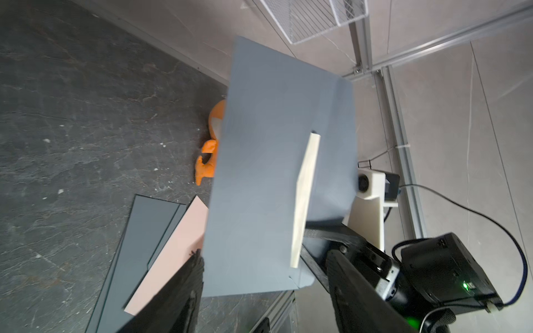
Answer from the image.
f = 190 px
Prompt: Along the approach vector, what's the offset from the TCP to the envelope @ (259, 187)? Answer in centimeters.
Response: 8.0

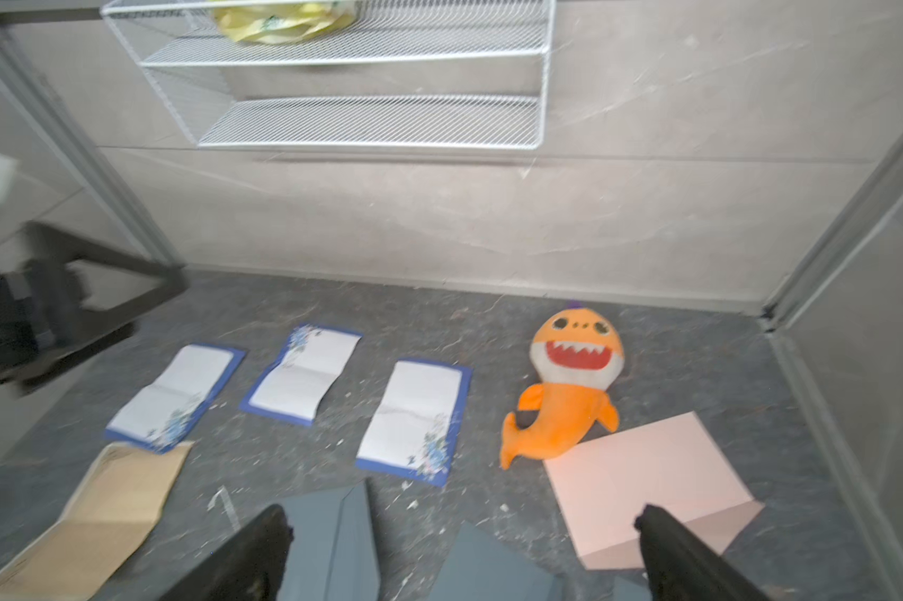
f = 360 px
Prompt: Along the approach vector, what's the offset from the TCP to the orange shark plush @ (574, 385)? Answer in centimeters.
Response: 30.1

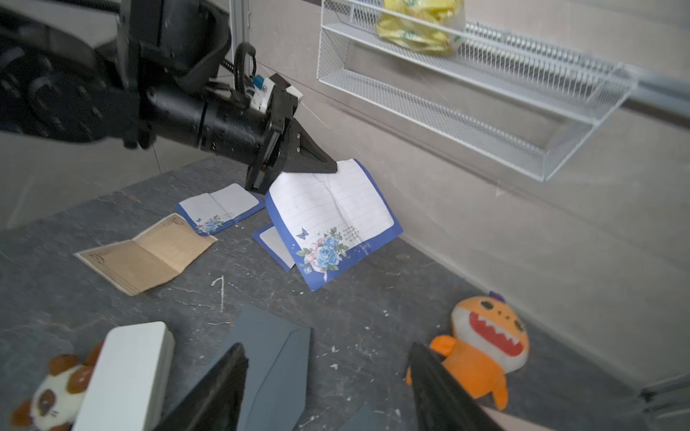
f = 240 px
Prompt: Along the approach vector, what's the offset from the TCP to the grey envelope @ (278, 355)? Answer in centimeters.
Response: 19.0

